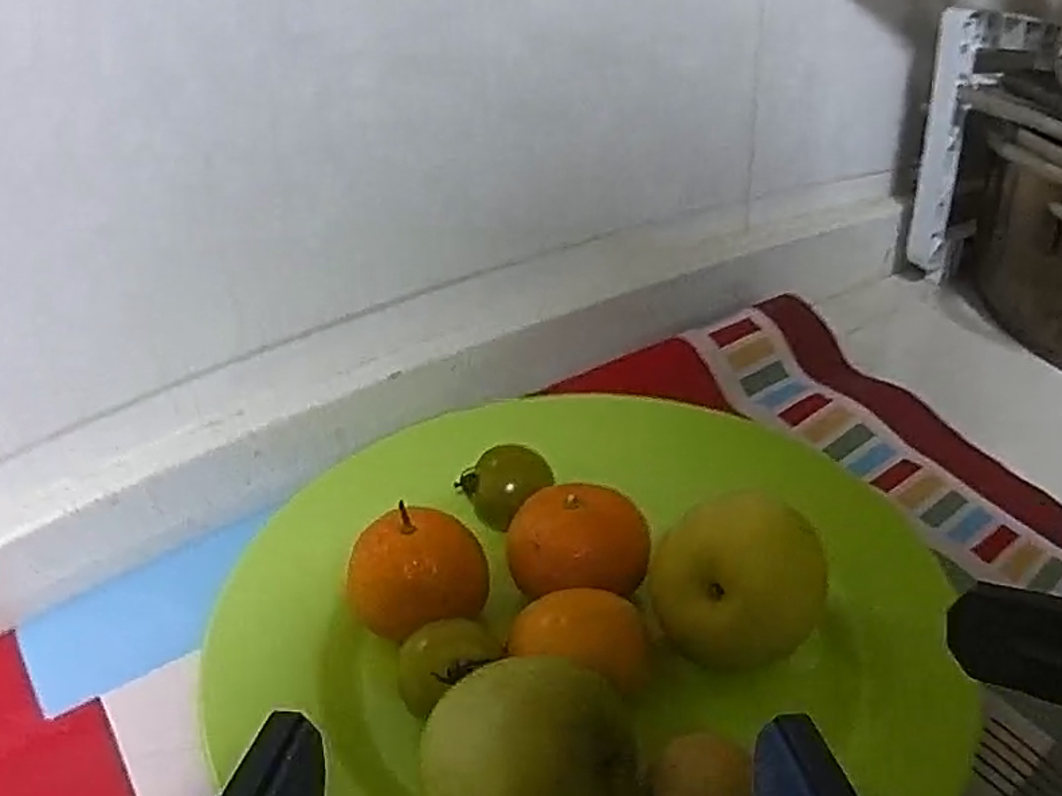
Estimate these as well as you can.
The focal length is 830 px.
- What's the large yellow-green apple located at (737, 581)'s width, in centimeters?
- Around 5.0 centimeters
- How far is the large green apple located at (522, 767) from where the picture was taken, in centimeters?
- Around 16.1 centimeters
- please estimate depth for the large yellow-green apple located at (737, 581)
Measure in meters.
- Around 0.208 meters
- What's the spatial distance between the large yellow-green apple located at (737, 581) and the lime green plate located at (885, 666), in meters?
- Around 0.055 meters
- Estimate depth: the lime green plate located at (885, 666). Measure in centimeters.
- Around 21.9 centimeters
